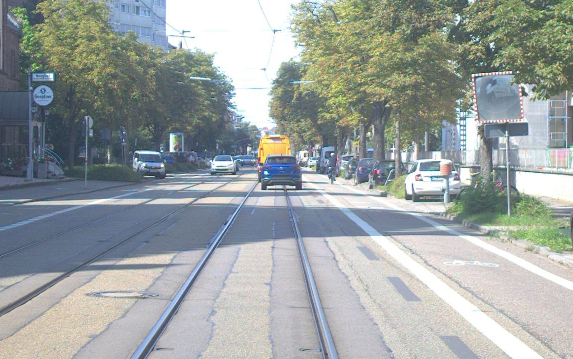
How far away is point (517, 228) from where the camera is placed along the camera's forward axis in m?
30.2

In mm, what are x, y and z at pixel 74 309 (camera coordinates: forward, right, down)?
(14304, -2124, 1288)

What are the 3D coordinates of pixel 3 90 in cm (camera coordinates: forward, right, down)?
(7093, -1404, -439)

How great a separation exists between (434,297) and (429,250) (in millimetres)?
7520

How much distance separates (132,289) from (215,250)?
6.46m

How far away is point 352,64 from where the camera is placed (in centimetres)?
7366

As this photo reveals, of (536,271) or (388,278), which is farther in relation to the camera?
(536,271)

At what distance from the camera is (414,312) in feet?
47.1

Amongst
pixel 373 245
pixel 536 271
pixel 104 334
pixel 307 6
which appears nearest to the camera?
pixel 104 334

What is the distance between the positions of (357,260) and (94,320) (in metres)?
8.39

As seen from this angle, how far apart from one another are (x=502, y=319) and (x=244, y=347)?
3.54 metres

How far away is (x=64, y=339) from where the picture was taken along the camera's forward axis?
1193 cm

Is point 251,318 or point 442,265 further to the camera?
point 442,265

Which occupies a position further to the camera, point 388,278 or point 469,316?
point 388,278

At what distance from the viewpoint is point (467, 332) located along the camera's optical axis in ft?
42.1

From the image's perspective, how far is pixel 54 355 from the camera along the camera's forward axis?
1104cm

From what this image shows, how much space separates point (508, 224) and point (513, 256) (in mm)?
8911

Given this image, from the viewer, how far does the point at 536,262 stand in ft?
72.2

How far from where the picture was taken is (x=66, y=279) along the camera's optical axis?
57.7 feet

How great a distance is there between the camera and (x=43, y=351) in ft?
37.2

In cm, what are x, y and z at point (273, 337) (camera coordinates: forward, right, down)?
(1229, -11, 134)

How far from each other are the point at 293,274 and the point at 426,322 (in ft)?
17.2

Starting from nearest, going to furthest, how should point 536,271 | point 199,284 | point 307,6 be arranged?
point 199,284 → point 536,271 → point 307,6
